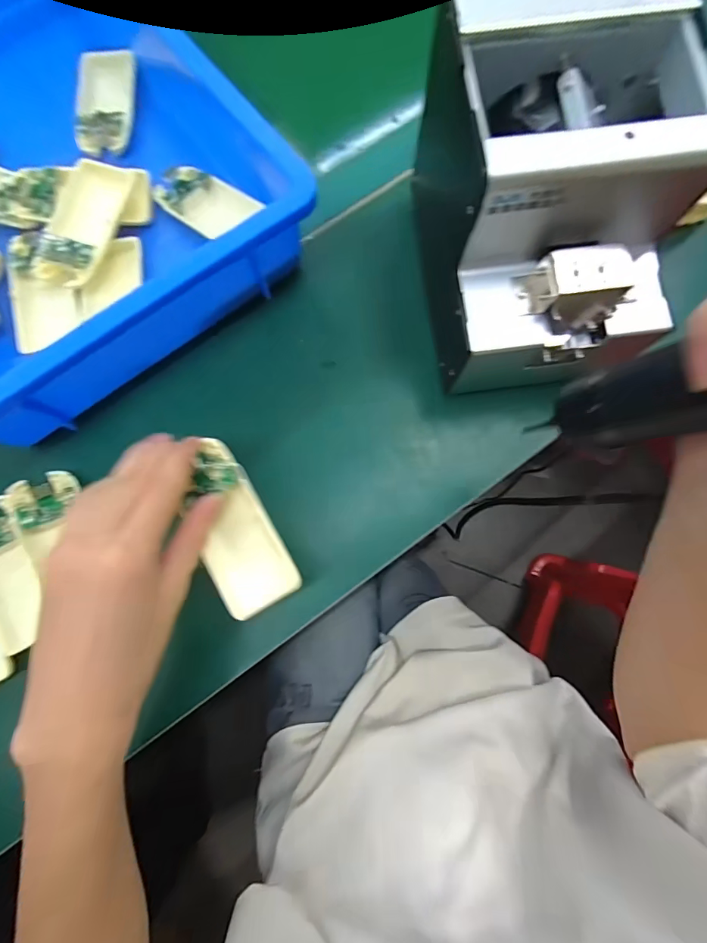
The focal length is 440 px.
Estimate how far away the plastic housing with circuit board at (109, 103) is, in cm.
37.4
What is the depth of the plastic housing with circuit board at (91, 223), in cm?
33.7
